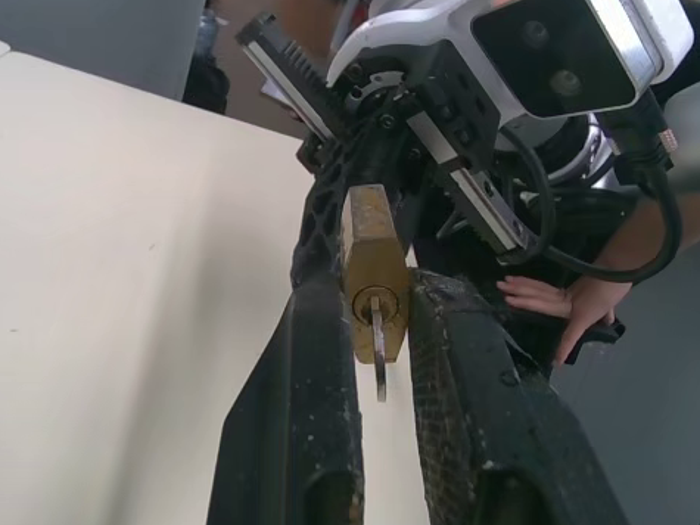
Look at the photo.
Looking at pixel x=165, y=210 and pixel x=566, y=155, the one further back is pixel x=165, y=210.
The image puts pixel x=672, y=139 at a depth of 19 centimeters.
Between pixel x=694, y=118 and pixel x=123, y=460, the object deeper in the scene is pixel x=694, y=118.
